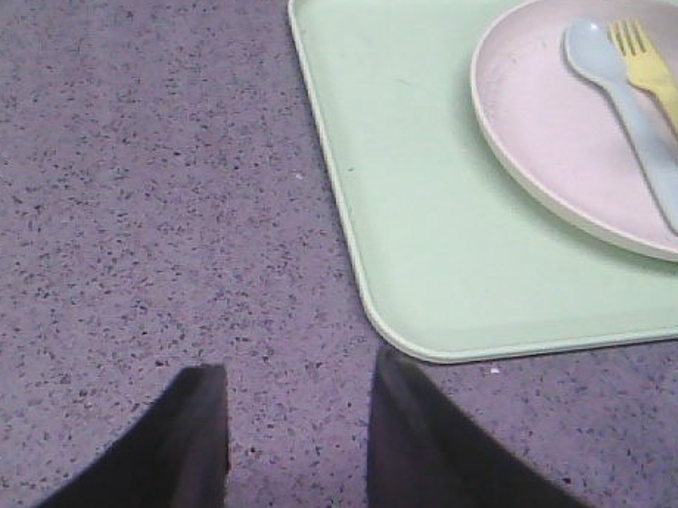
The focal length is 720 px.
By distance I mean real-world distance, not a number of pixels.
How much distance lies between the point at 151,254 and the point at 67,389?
73 mm

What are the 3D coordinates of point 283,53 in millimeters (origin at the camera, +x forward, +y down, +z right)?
(421, -118, -32)

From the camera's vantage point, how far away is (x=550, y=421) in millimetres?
311

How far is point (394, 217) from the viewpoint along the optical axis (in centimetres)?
36.1

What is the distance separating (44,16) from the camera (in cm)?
41.0

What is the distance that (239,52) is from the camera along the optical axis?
0.417 metres

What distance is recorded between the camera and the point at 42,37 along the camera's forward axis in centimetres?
39.9

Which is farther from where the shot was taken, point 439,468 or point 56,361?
point 56,361

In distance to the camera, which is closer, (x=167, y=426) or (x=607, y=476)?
(x=167, y=426)

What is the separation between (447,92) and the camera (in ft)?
1.377

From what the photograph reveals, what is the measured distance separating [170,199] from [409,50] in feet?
0.592

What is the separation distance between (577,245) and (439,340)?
95 mm

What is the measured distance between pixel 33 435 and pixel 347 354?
13.0cm

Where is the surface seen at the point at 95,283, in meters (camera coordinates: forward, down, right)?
(0.314, 0.013, -0.108)

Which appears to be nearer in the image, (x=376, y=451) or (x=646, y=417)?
(x=376, y=451)

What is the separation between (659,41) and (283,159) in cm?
25.5

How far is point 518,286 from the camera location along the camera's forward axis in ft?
1.138

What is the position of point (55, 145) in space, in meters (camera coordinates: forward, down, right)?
(0.356, -0.055, -0.143)

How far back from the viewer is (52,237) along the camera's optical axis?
0.324m

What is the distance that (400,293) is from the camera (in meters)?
0.335

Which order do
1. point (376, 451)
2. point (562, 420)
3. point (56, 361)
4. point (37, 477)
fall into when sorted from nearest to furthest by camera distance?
point (376, 451), point (37, 477), point (56, 361), point (562, 420)

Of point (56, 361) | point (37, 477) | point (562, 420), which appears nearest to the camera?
point (37, 477)

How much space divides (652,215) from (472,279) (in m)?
0.106
